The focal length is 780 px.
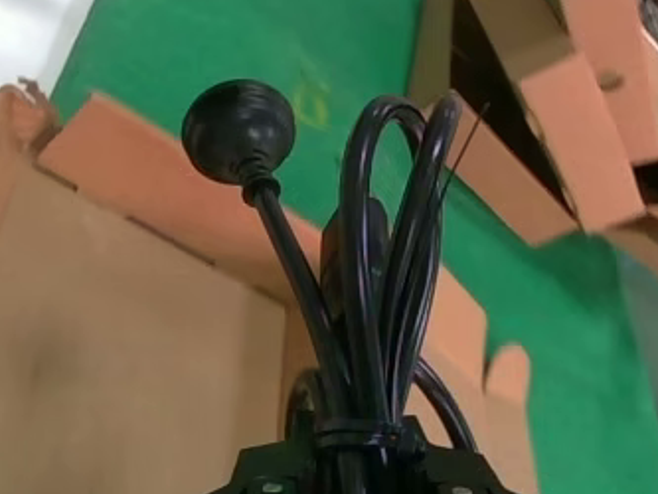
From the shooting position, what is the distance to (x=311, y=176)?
53.7 centimetres

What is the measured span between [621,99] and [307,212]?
27.3 centimetres

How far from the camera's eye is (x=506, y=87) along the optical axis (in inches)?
27.75

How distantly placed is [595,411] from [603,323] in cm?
11.2

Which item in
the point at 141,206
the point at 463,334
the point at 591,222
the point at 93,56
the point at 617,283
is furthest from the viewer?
the point at 617,283

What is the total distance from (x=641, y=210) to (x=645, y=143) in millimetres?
57

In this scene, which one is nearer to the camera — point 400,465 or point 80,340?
point 400,465

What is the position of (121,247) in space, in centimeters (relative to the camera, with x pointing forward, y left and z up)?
(39.2, 10.5, 0.0)

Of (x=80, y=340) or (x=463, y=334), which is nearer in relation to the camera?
(x=80, y=340)

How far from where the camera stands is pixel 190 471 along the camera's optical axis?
1.227 ft

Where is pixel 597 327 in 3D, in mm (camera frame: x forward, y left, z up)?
(731, -247, -72)

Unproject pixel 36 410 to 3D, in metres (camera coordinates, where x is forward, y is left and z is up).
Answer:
(0.330, 0.123, -0.068)

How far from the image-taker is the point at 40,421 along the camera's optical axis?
1.082 feet

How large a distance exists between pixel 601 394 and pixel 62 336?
0.487 m

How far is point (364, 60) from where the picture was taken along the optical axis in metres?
0.657

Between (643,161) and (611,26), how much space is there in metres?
0.130

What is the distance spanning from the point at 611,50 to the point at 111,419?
44.0cm

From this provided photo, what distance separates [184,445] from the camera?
0.376m

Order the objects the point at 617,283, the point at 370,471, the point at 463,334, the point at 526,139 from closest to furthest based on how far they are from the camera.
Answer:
1. the point at 370,471
2. the point at 463,334
3. the point at 526,139
4. the point at 617,283

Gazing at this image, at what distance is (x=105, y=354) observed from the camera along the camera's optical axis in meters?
0.364

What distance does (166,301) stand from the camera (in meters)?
0.401

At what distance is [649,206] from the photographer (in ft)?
2.168
